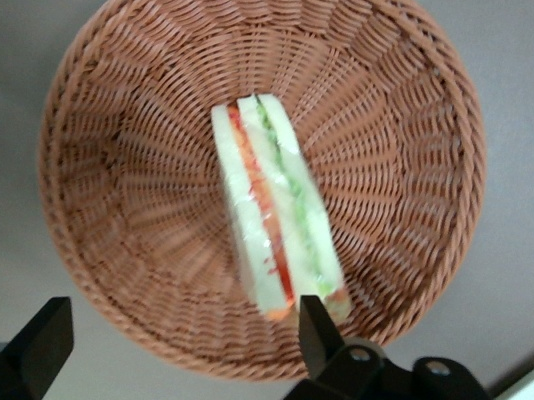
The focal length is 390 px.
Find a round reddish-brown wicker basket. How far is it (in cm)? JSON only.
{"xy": [132, 178], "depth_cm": 30.3}
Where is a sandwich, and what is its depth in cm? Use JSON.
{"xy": [277, 213], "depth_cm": 21.2}
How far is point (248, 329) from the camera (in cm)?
30.2
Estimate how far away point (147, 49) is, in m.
0.267
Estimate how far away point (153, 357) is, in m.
0.353
